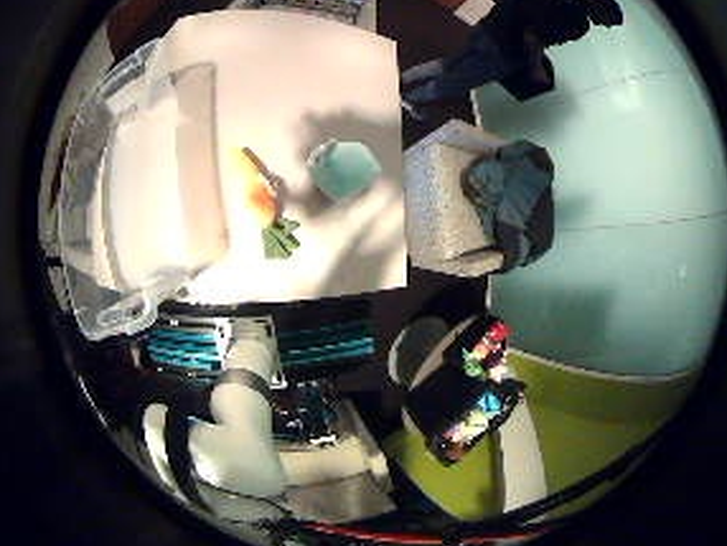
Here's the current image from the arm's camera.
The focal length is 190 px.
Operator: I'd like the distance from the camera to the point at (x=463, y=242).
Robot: It's about 970 mm away.
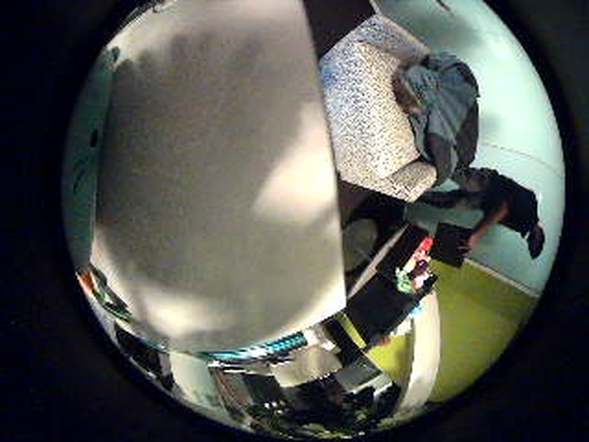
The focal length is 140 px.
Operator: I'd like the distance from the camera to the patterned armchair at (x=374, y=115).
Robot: It's about 501 mm away.
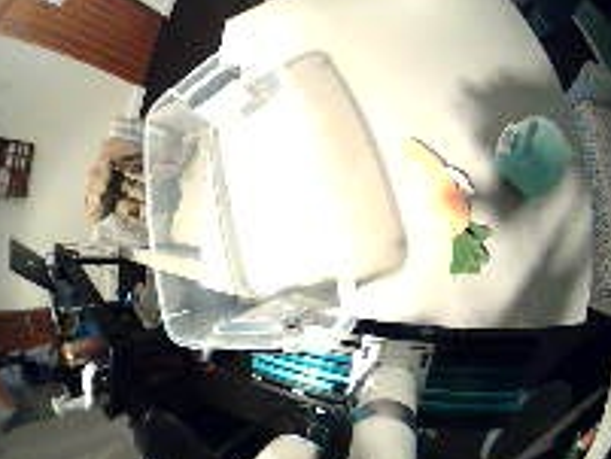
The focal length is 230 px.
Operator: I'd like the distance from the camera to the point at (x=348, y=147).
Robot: It's about 408 mm away.
